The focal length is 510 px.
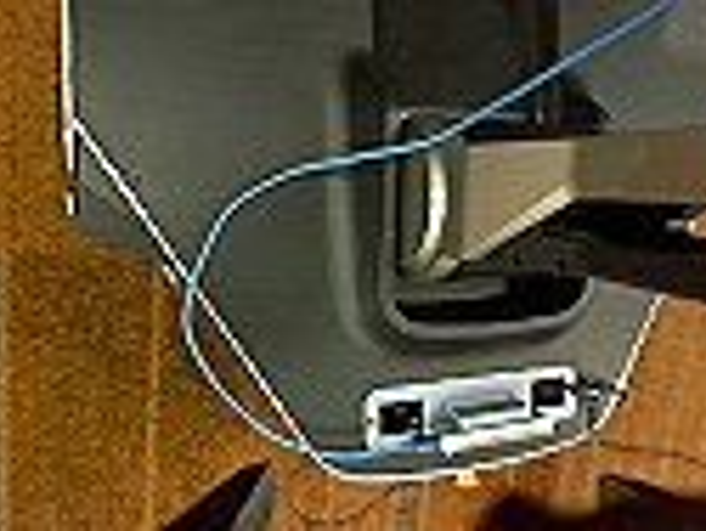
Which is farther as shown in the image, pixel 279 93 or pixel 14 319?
pixel 14 319

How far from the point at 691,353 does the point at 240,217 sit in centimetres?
102.5

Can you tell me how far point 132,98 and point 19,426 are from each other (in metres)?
0.51

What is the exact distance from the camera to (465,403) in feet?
1.53

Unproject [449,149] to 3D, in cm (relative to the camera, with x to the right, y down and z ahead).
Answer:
(6.5, -7.9, 35.0)

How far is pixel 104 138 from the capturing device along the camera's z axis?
36.1 cm

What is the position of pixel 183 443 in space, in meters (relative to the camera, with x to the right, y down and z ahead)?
(-0.238, 0.250, 0.715)

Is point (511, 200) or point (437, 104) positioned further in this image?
point (437, 104)

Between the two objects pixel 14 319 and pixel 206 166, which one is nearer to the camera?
pixel 206 166

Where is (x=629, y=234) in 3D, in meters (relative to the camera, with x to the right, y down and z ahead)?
(0.157, -0.018, 0.294)

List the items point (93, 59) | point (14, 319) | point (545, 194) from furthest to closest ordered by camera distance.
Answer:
point (14, 319) → point (93, 59) → point (545, 194)

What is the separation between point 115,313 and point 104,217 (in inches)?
11.27

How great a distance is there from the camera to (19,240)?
0.62 meters

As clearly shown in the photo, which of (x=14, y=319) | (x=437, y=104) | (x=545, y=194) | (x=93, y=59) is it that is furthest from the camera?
(x=14, y=319)

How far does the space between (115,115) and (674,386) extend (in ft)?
3.65

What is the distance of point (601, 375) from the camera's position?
1.744 feet

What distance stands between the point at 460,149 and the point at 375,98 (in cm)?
10.7

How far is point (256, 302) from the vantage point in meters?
0.40

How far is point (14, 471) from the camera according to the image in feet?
2.14

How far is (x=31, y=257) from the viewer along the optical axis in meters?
0.62

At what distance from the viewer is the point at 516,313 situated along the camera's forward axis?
0.47m

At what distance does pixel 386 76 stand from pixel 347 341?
0.767 feet

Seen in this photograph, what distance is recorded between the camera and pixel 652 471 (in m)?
1.05
